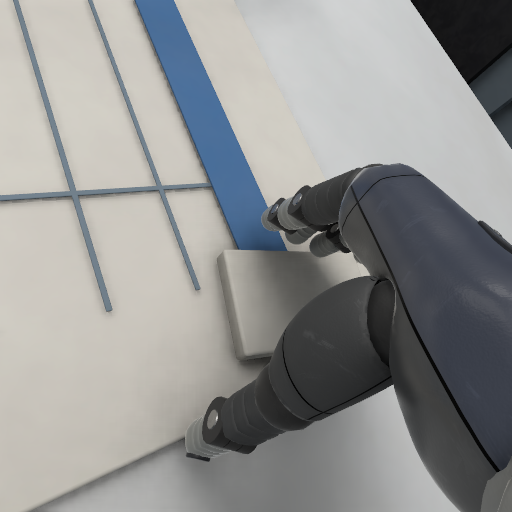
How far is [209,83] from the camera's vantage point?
0.290 metres

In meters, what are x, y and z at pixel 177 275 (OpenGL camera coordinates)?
(-0.042, -0.010, -0.212)

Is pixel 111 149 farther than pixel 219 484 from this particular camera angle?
Yes

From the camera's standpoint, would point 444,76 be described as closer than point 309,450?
No

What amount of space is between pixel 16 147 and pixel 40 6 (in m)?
0.114

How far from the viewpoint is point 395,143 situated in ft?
1.337

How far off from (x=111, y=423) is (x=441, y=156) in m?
0.428

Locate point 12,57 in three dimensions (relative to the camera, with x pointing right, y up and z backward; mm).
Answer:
(-136, 111, -223)

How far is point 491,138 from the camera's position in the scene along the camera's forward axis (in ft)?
1.795

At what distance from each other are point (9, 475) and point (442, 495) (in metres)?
0.232

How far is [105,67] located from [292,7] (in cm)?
26.9

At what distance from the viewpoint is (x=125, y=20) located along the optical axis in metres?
0.282

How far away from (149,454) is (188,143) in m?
0.181

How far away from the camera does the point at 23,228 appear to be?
0.184 m

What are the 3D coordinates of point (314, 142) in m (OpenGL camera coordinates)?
(0.050, 0.097, -0.339)

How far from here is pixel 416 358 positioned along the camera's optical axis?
7.9 cm

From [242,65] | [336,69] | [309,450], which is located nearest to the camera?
[309,450]

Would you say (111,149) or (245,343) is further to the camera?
(111,149)

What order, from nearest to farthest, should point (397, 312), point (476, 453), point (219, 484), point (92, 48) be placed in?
1. point (476, 453)
2. point (397, 312)
3. point (219, 484)
4. point (92, 48)

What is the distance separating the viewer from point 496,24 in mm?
1093

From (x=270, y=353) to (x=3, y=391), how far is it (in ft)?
0.386

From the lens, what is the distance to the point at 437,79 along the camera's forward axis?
1.796 feet

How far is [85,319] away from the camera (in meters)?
0.180
